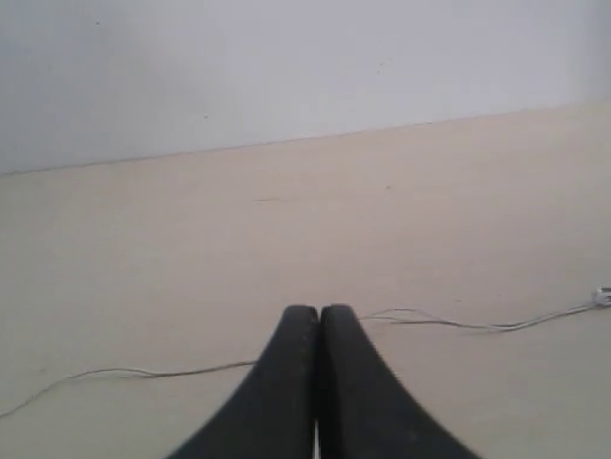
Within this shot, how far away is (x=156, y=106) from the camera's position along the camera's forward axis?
0.665 meters

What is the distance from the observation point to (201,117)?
26.48 inches

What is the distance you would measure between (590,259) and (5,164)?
0.633 meters

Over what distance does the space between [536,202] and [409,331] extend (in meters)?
0.196

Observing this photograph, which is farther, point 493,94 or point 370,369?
point 493,94

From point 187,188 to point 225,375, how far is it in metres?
0.270

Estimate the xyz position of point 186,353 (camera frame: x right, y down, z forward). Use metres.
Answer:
(-0.081, 0.084, 0.411)

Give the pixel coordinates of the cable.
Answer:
(461, 326)

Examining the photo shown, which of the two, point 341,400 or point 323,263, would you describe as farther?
point 323,263

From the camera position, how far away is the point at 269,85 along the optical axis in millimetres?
653

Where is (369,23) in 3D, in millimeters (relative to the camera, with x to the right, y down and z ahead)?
(68, -221, 615)

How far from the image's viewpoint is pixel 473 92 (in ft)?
2.173

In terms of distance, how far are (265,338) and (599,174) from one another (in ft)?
1.145

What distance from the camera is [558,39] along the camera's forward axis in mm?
630

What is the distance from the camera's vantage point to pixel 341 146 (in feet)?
2.148

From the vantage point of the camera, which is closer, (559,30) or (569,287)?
(569,287)

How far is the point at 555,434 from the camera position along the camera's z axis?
0.325m

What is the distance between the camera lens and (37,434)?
1.211 ft
